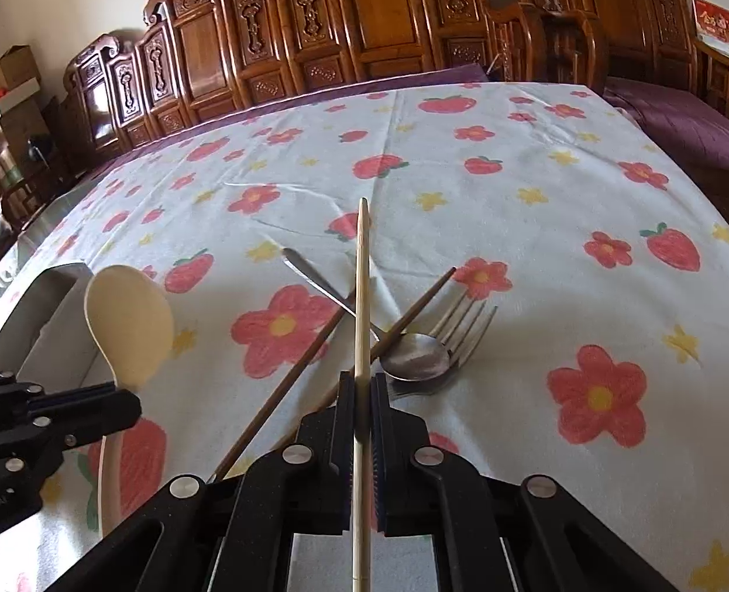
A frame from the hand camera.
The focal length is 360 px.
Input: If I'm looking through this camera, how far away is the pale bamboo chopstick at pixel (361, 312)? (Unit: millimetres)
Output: 143 mm
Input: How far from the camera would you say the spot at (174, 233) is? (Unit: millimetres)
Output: 337 mm
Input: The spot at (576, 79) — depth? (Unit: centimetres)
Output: 58.3 cm
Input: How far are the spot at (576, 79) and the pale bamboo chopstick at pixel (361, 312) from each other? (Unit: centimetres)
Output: 80.1 cm
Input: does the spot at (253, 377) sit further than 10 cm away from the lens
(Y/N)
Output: Y
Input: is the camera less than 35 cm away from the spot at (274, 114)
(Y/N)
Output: N
